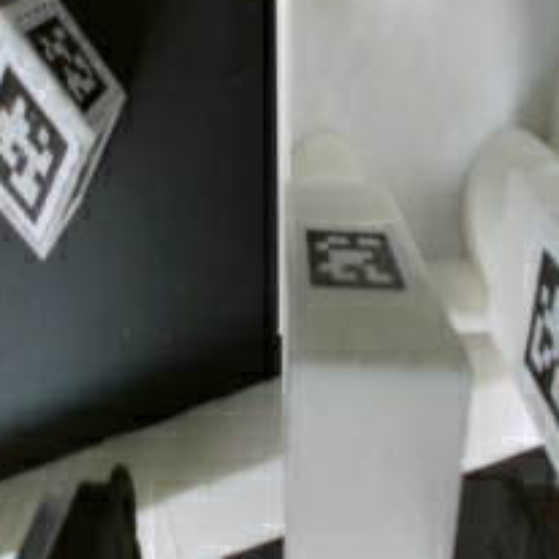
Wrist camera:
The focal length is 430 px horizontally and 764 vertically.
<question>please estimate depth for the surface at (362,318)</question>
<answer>Maybe 0.079 metres.</answer>
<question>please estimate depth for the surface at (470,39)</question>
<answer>Maybe 0.147 metres.</answer>
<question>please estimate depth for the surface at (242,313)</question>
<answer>Maybe 0.175 metres.</answer>
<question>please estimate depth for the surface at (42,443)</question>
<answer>Maybe 0.190 metres.</answer>
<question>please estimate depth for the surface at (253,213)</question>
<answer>Maybe 0.165 metres.</answer>
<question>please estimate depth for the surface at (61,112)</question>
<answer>Maybe 0.126 metres.</answer>
